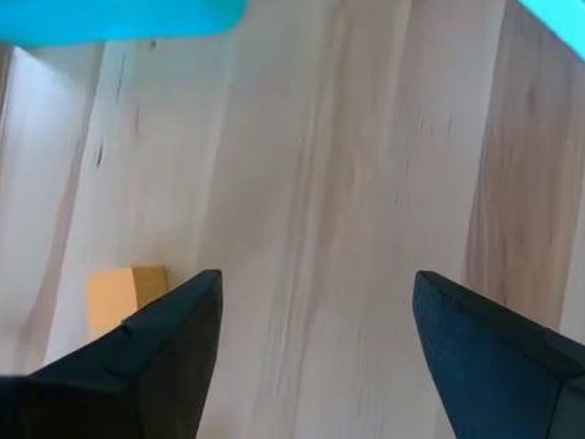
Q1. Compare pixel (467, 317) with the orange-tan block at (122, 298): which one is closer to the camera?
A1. Pixel (467, 317)

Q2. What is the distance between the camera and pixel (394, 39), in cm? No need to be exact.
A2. 22 cm

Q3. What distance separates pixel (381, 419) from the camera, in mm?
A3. 211 mm

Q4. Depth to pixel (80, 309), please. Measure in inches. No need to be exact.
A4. 10 in

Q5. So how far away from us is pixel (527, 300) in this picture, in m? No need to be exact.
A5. 0.20 m

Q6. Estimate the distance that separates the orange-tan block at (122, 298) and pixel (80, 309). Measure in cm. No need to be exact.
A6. 6 cm

